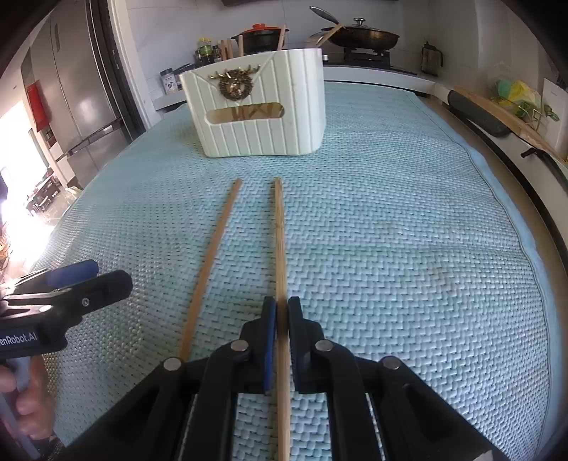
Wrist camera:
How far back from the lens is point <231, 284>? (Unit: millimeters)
Roughly 143 mm from the viewpoint.

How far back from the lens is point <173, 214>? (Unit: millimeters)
Roughly 203 mm from the viewpoint.

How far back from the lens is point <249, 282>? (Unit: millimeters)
Roughly 143 mm from the viewpoint.

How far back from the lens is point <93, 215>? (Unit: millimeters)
Roughly 244 mm from the viewpoint.

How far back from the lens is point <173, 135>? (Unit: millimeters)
Roughly 380 mm from the viewpoint.

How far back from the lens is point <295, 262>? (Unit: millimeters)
Roughly 149 mm from the viewpoint.

